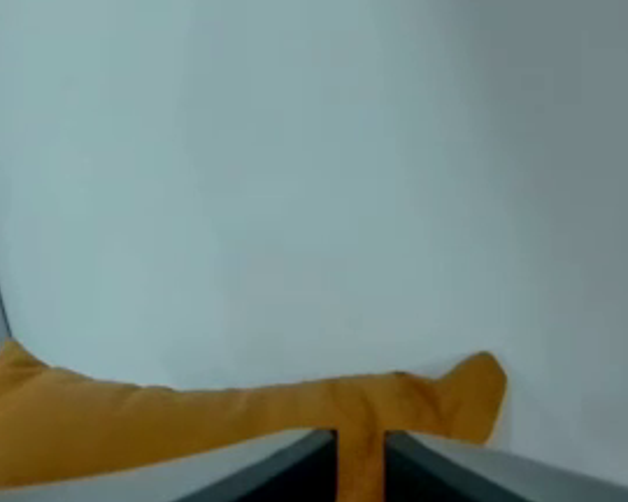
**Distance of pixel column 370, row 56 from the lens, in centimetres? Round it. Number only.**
17

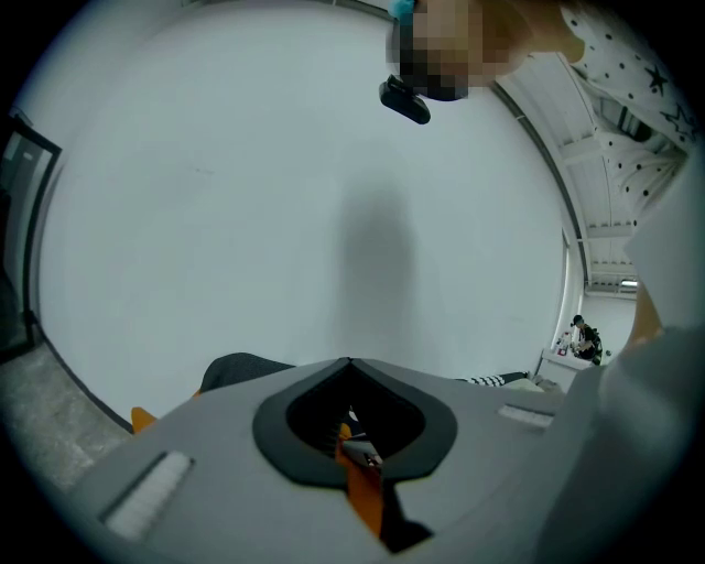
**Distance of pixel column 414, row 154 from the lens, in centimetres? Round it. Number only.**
42

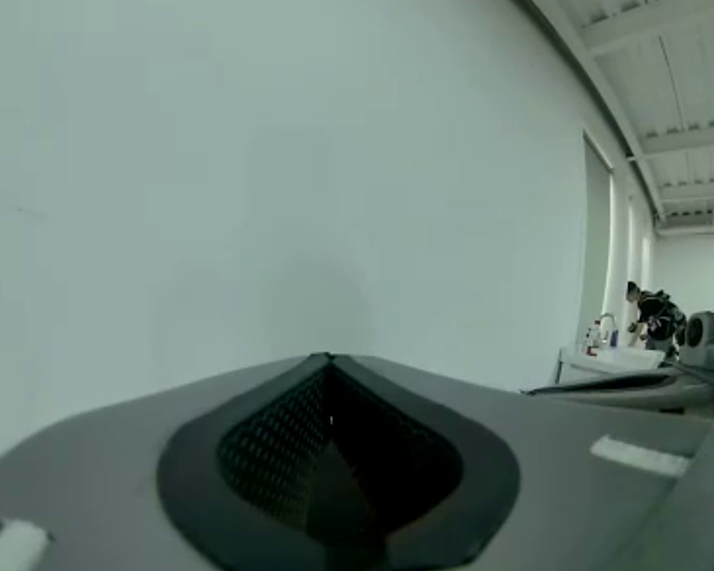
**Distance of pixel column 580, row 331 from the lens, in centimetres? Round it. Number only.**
177

